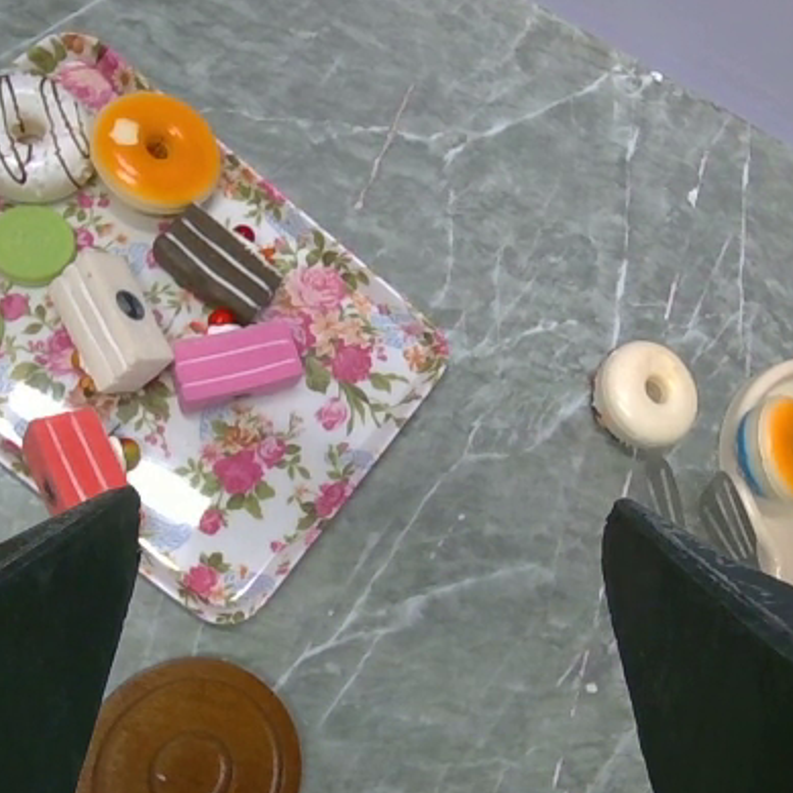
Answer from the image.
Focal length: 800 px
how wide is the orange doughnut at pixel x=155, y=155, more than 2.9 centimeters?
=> Yes.
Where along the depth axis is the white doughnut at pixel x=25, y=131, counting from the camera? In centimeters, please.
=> 41.9 centimeters.
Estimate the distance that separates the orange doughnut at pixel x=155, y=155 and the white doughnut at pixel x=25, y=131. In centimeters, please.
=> 6.7 centimeters.
